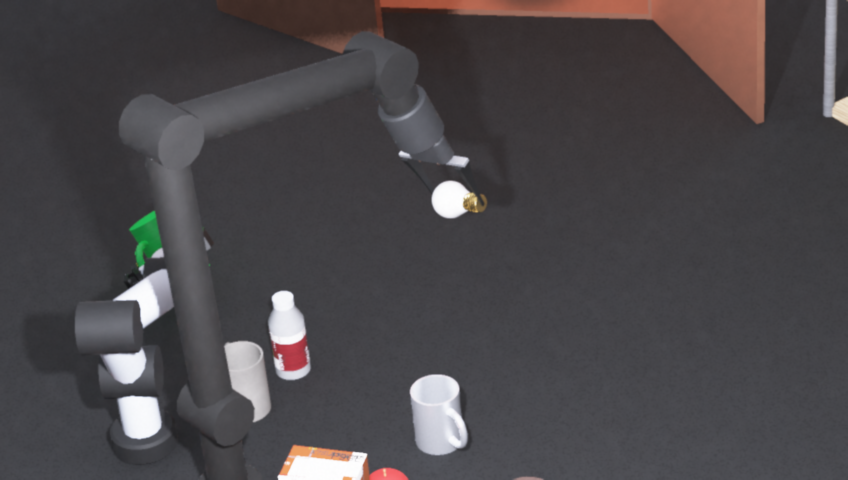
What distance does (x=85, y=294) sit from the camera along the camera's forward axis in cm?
345.5

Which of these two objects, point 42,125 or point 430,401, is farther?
point 42,125

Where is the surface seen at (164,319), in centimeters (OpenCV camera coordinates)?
(-39.7, 12.2, 338.4)

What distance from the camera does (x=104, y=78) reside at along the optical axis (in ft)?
13.11

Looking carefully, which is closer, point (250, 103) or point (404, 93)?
point (250, 103)

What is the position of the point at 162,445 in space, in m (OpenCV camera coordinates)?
(-0.367, 0.288, 3.099)

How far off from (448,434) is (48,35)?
1.47 meters

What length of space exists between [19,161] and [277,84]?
3.685 ft

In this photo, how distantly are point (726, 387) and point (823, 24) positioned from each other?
1.04m

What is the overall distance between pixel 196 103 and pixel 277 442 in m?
0.63

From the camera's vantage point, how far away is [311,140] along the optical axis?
3.77 m

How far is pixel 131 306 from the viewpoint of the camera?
2.92 metres

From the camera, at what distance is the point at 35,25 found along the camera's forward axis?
164.57 inches

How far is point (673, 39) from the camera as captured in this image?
3.94m

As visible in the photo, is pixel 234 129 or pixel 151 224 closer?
pixel 234 129

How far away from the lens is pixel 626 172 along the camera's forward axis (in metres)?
3.61

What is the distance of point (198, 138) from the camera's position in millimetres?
2670
